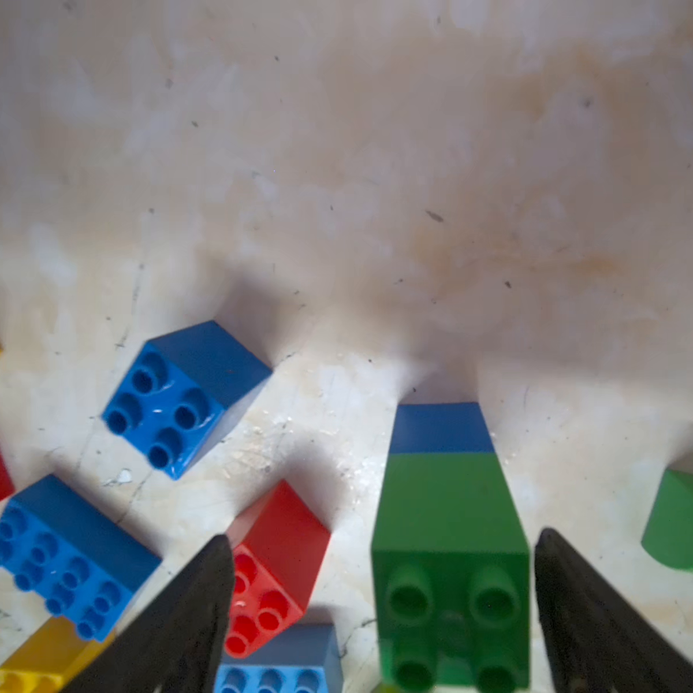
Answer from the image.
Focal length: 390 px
Aligning the claw with the blue brick located at (439,429) in the gripper's frame takes 1.9 cm right and 0.8 cm up.
The straight-line distance between the gripper tips and the green brick located at (448,521) is 2.5 cm.
Moving straight along its axis, the tool tip reaches the level of the blue brick located at (439,429) after 3.7 cm.
